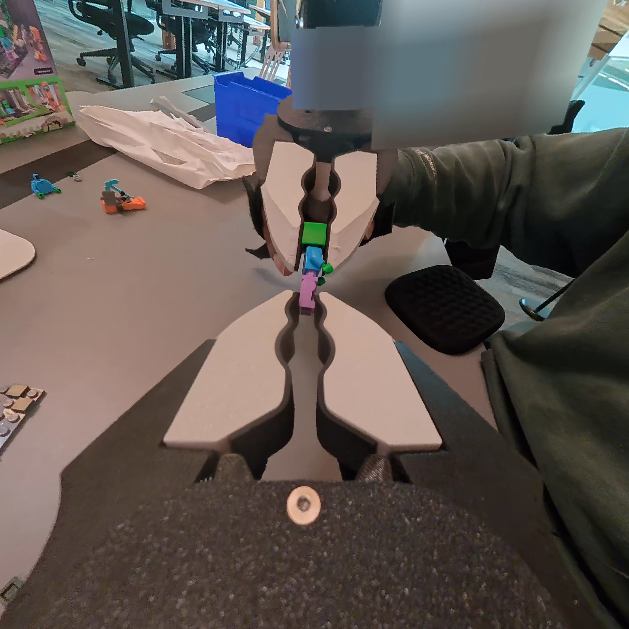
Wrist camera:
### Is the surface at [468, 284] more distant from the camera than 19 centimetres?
Yes

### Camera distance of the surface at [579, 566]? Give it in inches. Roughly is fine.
Estimated at 8 inches.

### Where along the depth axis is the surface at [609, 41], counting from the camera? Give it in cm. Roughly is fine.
Depth: 472 centimetres.

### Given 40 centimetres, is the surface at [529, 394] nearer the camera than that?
Yes

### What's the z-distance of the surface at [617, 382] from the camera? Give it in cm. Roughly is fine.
Its depth is about 21 centimetres.

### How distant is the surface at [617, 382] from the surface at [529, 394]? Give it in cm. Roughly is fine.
Best guess: 6 centimetres.

